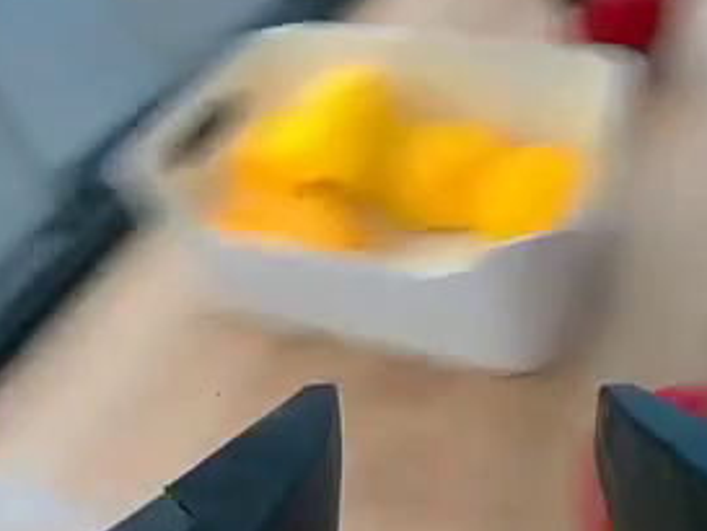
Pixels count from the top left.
Query: Compared with 0.08m, is the yellow fruit at pixel (446, 154) narrower?
[1] Yes [2] No
Result: [1] Yes
Query: To put the white basket at pixel (464, 304) at the yellow fruit at pixel (446, 154), which way in the frame must it move? Pick up or down.
[1] up [2] down
Result: [1] up
